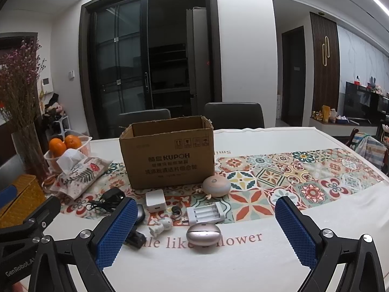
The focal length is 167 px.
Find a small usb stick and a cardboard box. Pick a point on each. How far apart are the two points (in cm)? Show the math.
Small usb stick: at (183, 219), depth ~ 32.5 cm
Cardboard box: at (168, 153), depth ~ 38.8 cm
Offset across the image ~ 14.2 cm
Depth offset = 38.8 - 32.5 = 6.3 cm
Straight-line distance = sqrt(offset across the image**2 + depth offset**2) = sqrt(14.2**2 + 6.3**2) = 15.5 cm
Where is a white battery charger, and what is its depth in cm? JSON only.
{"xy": [206, 214], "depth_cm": 33.6}
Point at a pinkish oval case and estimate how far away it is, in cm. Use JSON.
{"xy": [203, 234], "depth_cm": 26.1}
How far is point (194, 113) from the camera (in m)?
1.871
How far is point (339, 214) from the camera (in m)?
0.277
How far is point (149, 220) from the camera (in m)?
0.325
